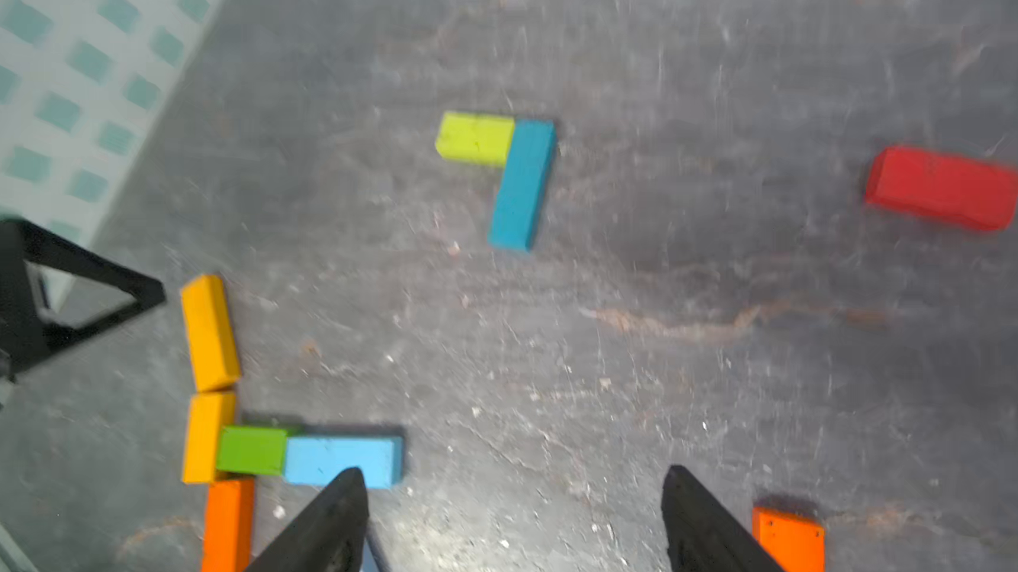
Operator: Is the blue block seen at (534,135) more than 60 mm in width?
Robot: No.
